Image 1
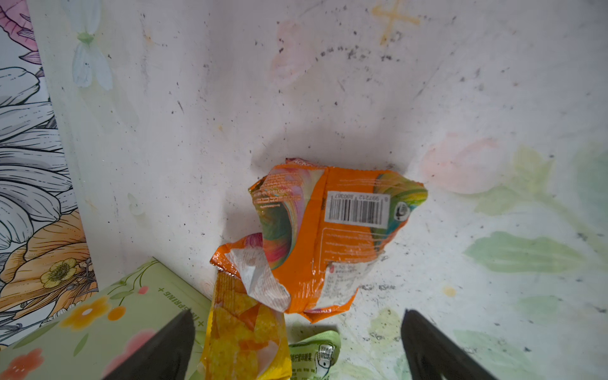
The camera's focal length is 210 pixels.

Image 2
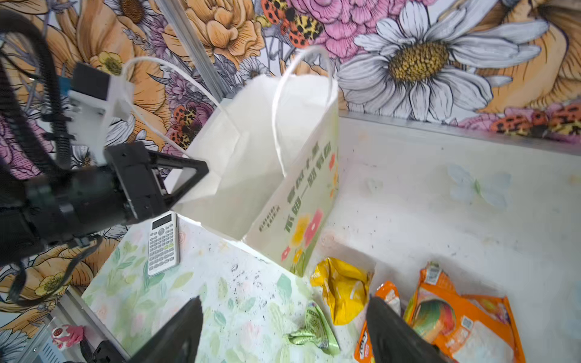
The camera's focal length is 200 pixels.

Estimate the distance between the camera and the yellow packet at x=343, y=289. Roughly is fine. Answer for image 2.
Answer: 0.31 metres
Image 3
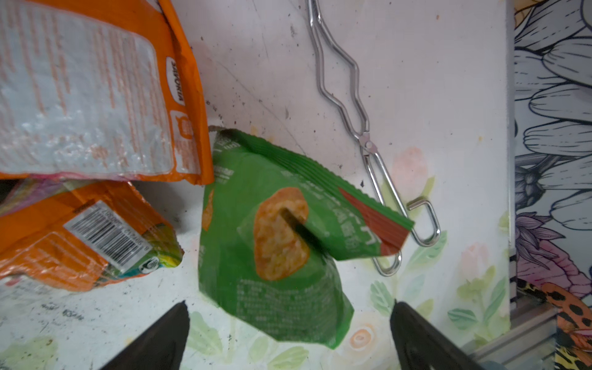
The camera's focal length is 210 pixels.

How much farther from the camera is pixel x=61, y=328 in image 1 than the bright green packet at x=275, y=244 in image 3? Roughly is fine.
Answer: 0.15 metres
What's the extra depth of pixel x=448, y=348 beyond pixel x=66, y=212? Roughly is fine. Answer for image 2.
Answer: 0.11 metres
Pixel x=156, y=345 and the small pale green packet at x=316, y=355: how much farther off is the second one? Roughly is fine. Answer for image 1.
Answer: 0.14 metres
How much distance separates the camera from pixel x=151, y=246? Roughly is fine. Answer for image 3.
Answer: 0.12 metres
